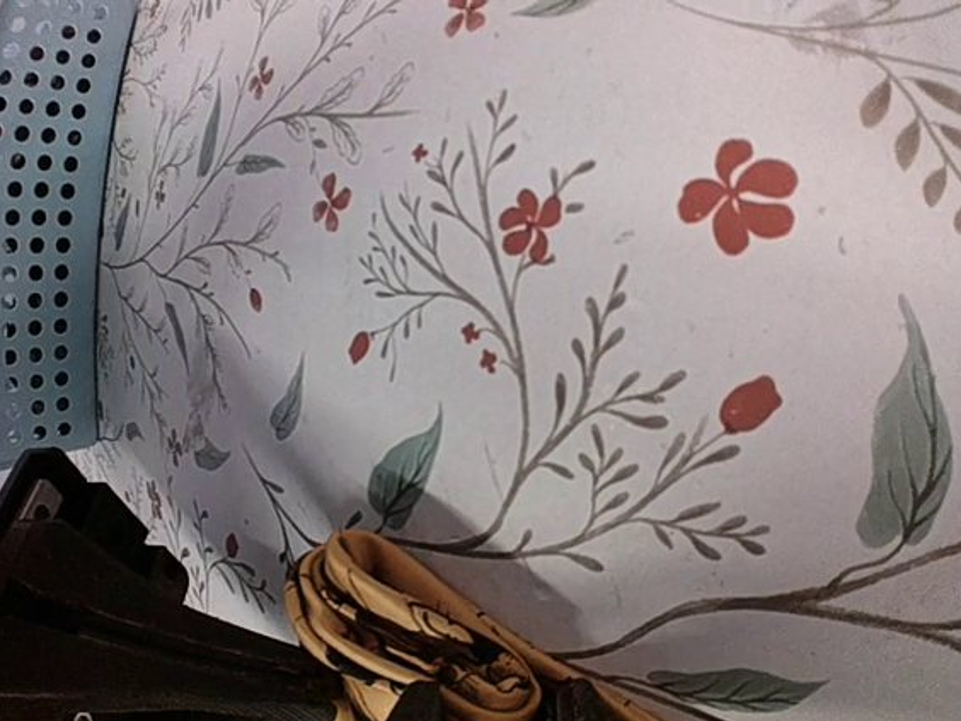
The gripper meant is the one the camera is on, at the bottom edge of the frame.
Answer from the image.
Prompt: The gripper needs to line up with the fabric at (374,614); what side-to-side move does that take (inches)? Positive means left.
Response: 0.9

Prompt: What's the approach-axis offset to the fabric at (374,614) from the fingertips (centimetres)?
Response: 1.5

